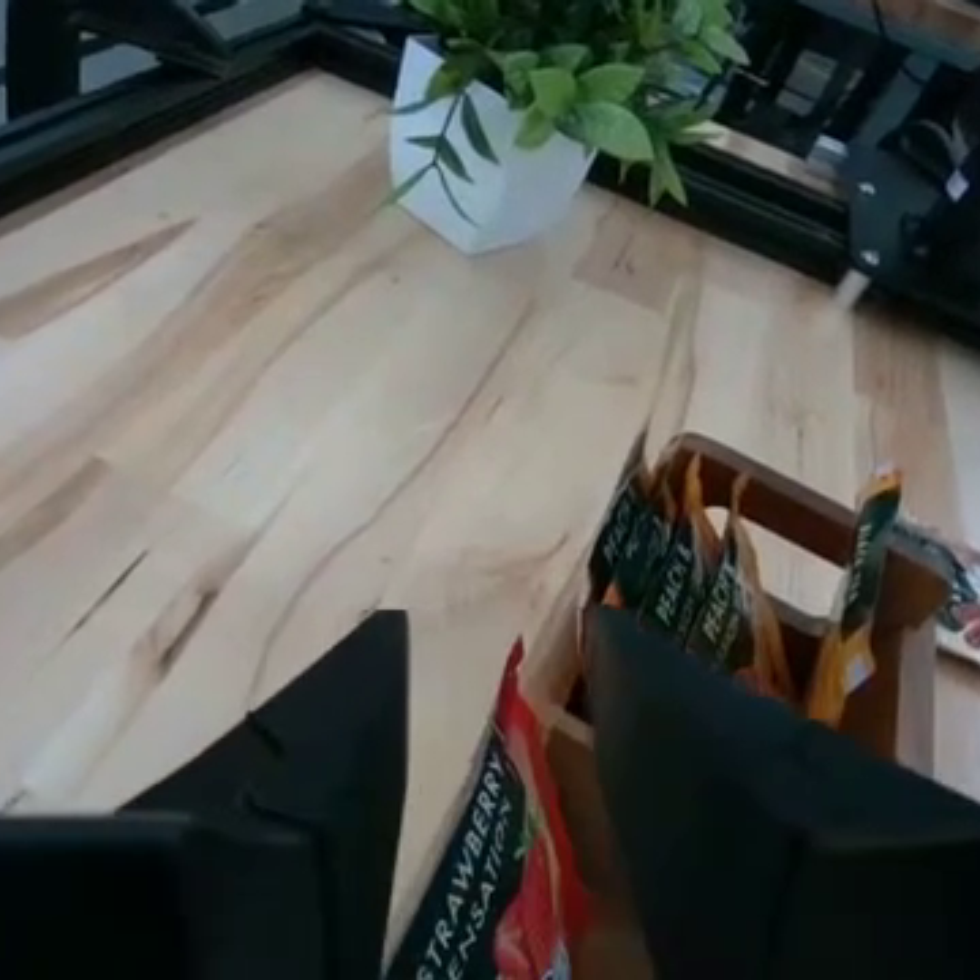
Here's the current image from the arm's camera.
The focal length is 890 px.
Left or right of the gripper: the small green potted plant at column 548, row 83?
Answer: Easy: right.
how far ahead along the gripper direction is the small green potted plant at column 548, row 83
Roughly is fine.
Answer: 21 centimetres.
